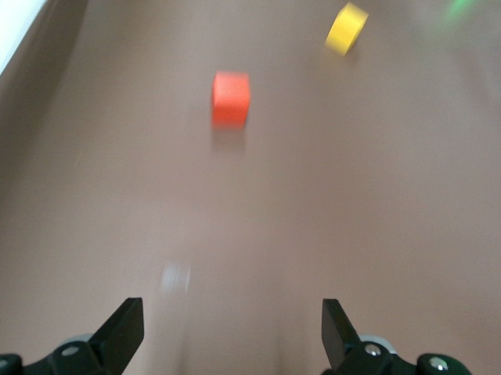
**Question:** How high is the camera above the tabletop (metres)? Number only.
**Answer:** 0.361

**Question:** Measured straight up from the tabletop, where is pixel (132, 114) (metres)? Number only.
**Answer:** 0.000

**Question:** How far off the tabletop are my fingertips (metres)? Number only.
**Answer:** 0.188

